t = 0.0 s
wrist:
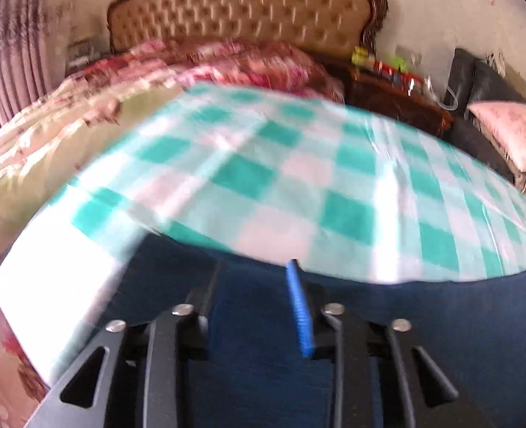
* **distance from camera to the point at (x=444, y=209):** 22.5 cm
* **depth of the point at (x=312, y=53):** 105.5 cm
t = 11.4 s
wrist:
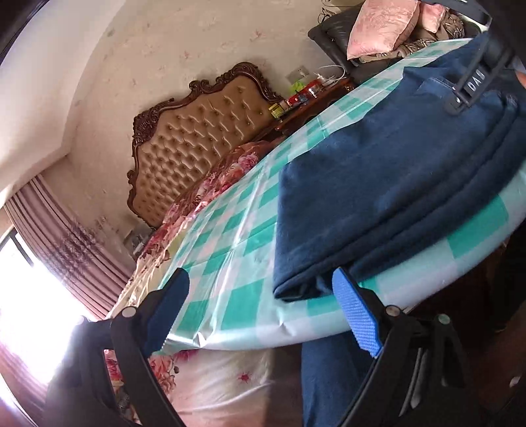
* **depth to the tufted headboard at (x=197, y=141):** 164.3 cm
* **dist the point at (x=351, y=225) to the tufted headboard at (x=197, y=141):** 177.1 cm
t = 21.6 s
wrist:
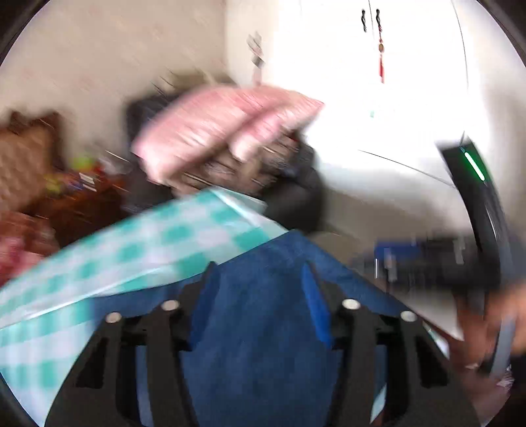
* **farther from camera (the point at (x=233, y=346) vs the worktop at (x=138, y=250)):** The worktop at (x=138, y=250)
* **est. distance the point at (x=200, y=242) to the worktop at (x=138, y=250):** 13.2 cm
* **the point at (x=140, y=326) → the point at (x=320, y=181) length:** 100.7 cm
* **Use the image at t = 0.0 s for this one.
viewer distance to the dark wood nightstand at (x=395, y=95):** 78.6 cm
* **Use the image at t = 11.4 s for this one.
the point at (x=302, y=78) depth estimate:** 127.7 cm
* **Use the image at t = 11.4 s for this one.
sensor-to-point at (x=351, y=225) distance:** 13.5 cm
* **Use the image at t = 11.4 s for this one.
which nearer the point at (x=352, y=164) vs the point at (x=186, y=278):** The point at (x=186, y=278)
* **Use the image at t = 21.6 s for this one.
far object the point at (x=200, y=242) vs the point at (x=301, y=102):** The point at (x=301, y=102)
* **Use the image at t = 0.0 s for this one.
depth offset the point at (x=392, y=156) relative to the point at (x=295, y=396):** 19.8 cm
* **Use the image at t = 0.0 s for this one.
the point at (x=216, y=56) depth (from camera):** 83.8 cm
